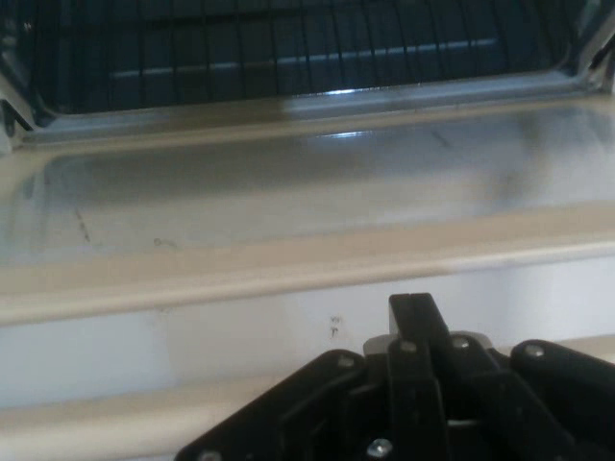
Input: How much distance separates the camera from the point at (479,297)?
Output: around 15.7 inches
Input: closest to cam between the point at (415,343) and the point at (459,97)?
Output: the point at (415,343)
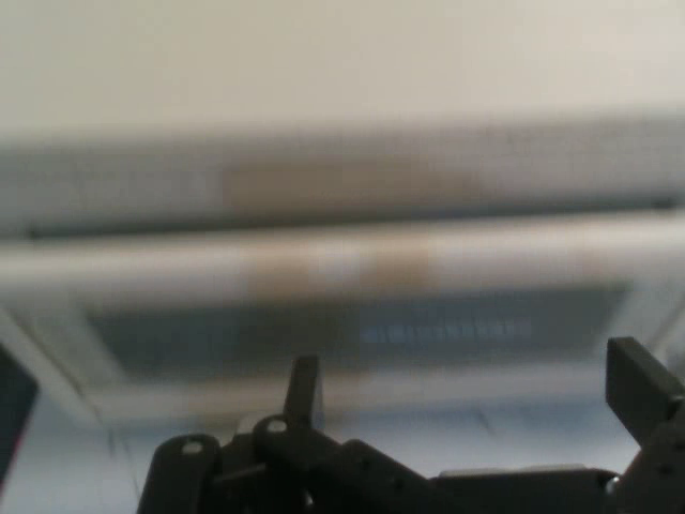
Input: How much distance separates the camera from the blurred oven handle near (343,269)?
Output: around 11.1 inches
Input: closest to cam between the point at (371,40) and the point at (543,366)?
Output: the point at (371,40)
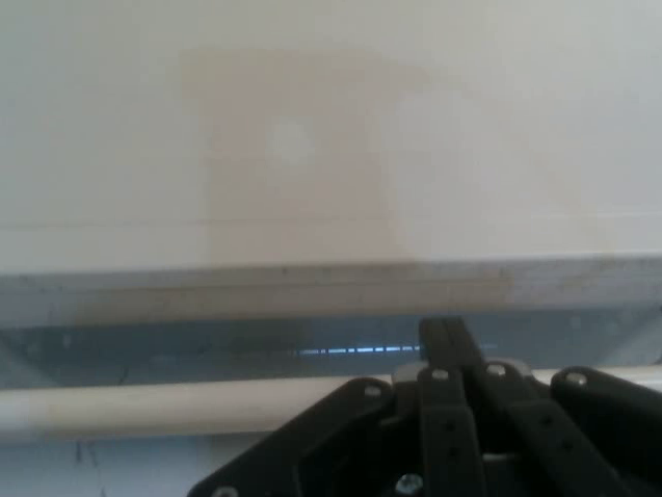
Input: How much distance separates the camera from the black linkage near (456,424)?
Output: around 4.4 inches
Input: closest to cam between the point at (629,395) and the point at (431,81)?
Output: the point at (629,395)
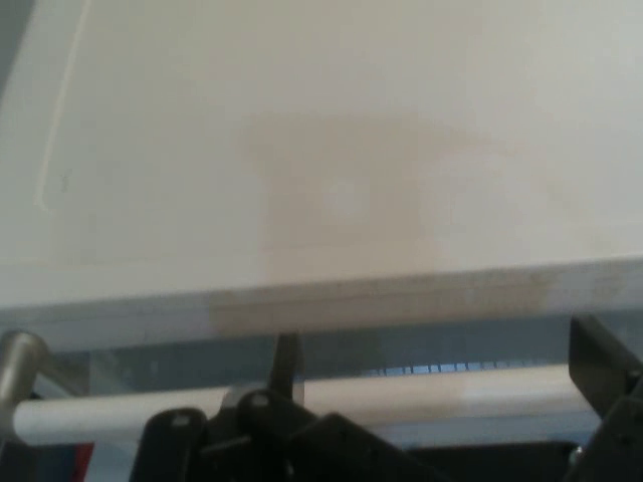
Input: How much distance separates the camera from the point at (350,185)?
Output: around 12.0 inches
Input: closest to cam between the point at (62,150) and the point at (404,281)?
Output: the point at (404,281)
